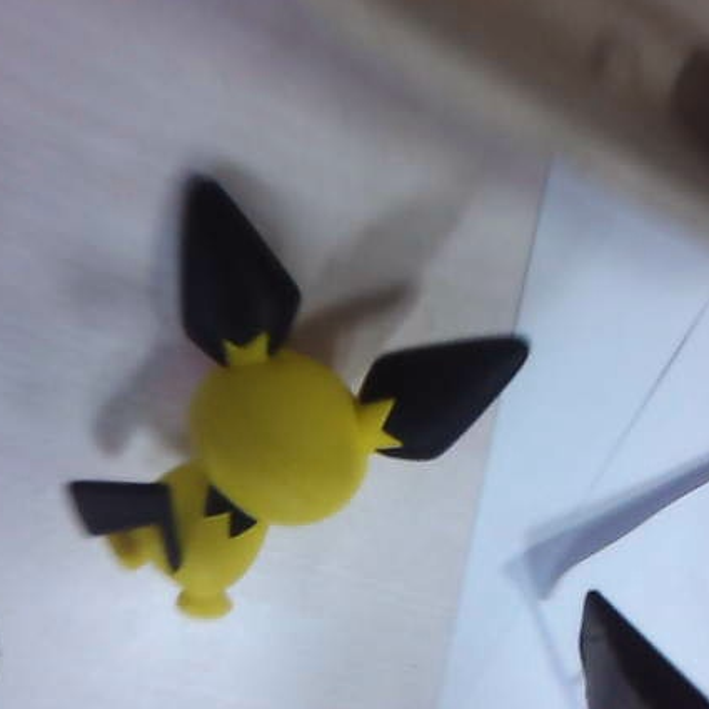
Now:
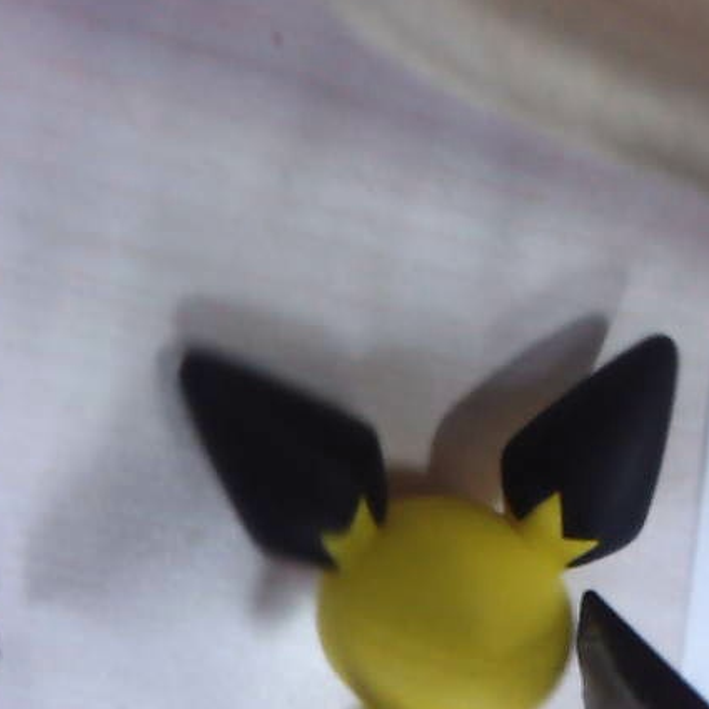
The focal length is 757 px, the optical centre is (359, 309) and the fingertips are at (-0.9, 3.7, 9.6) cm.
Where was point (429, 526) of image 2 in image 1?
[299, 374]
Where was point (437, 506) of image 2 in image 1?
[311, 365]
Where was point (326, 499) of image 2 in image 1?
[246, 320]
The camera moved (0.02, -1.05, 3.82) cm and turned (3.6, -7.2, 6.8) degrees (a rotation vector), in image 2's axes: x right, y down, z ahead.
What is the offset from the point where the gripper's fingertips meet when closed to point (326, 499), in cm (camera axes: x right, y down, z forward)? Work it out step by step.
Same point in image 1: (246, 320)
Lens distortion: small
Without the rotation = (246, 320) rotated by (-3.6, 7.2, -6.8) degrees = (346, 375)
Disparity in y = 375 - 499 = -124 px
Pixels from centre = 375 - 309 = 66 px
Depth = (focal length × move down - pixels from centre × move ahead) / disparity = (757 × (-1.05) - 66 × 3.82) / (-124) = (-794.85 - 252.12) / (-124) = -1046.97 / (-124) = 8.4 cm
Right of the camera = (x - centre x) × depth / focal length = (326 - 359) × 8.4 / 757 = -0.4 cm
Down from the camera = (y - centre y) × depth / focal length = (499 - 309) × 8.4 / 757 = 2.1 cm
Offset = (right, down, depth) - fingertips = (-0.4, 2.1, 8.4) - (-0.9, 3.7, 9.6) = (0.5, -1.6, -1.2) cm
Would closing now pinch that exact spot? no
